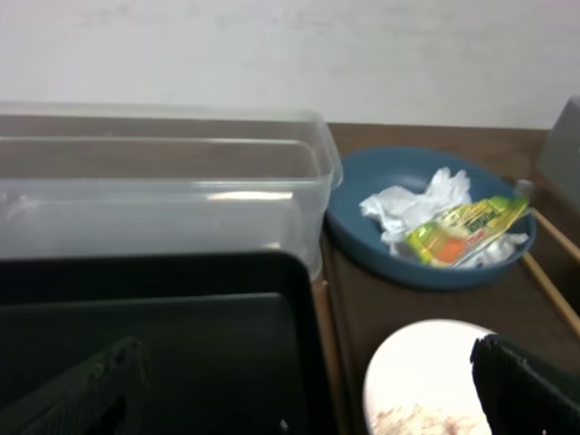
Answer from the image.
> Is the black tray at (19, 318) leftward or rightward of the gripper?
left
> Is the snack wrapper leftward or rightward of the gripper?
right
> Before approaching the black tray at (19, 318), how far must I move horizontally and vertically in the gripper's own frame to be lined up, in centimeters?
left 21.4 / down 12.2
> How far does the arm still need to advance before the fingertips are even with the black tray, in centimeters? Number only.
15.6
